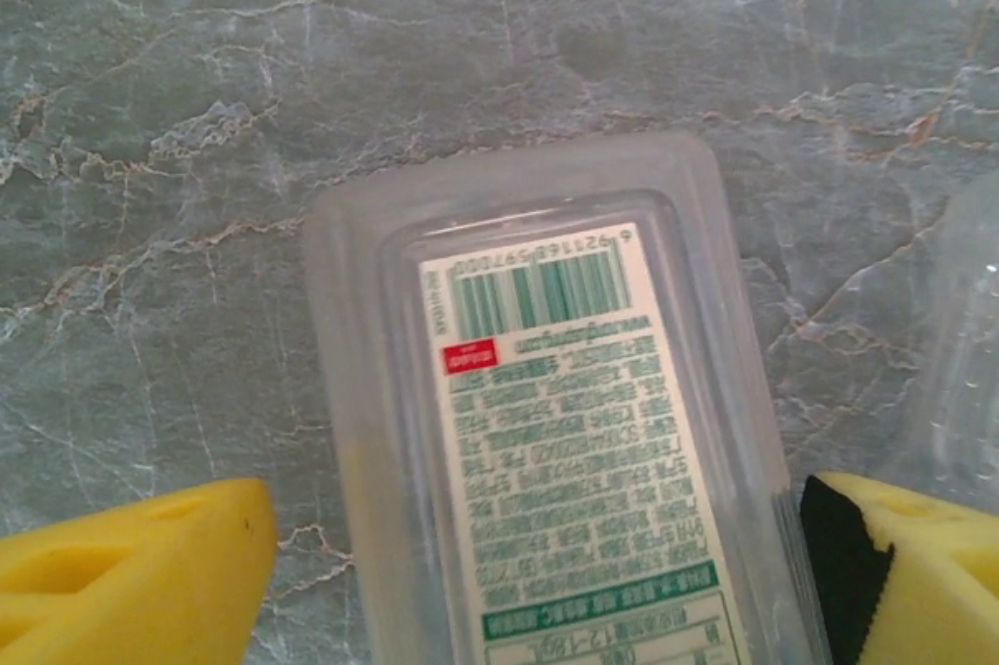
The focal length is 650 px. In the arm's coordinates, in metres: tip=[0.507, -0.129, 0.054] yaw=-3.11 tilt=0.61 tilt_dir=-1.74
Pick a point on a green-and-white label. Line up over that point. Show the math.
Green-and-white label: pixel (535, 503)
Spot straight below the gripper: (529, 510)
Error right in the picture ≈ 0.000 m
Error up in the picture ≈ 0.002 m
Picture right, in the arm's axes = (cos(yaw), sin(yaw)) = (cos(-3.11), sin(-3.11)) = (-1.000, -0.032)
Picture up, in the arm's axes = (-sin(yaw), cos(yaw)) = (0.032, -1.000)
Move = error right · picture right + error up · picture up = 0.000 · (-1.000, -0.032) + 0.002 · (0.032, -1.000) = (0.000, -0.002) m
Target = tip + move = (0.507, -0.129) + (0.000, -0.002) = (0.507, -0.131) m
Distance to move = √(0.000² + (-0.002)²) = 0.002 m
Lined up already (within 0.02 m)? 0.002 < 0.02, so yes
